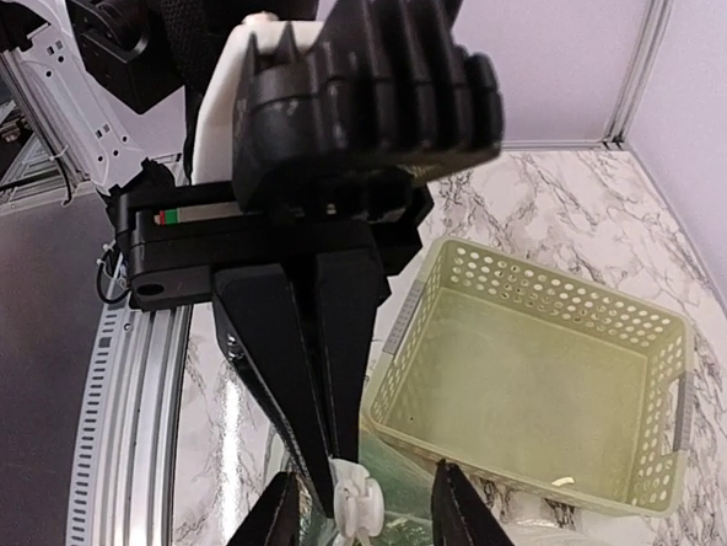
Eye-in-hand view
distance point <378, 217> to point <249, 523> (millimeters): 98
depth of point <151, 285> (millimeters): 110
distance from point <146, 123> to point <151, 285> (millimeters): 634
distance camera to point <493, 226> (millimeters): 541
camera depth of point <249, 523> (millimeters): 69
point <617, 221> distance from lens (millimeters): 536
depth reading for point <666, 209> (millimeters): 548
